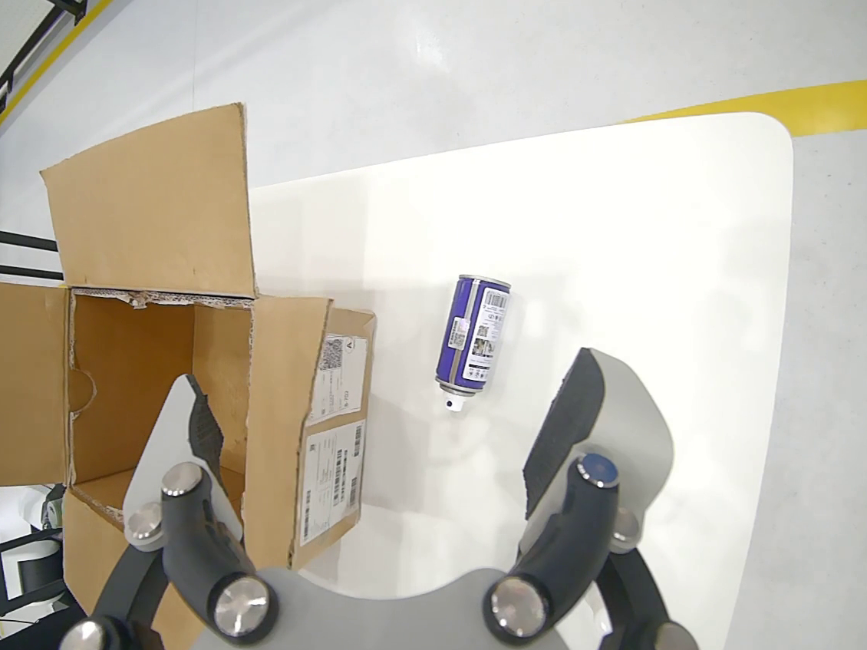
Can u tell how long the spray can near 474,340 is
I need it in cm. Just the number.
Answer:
11.8
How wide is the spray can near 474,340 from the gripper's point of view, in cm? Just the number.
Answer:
4.5
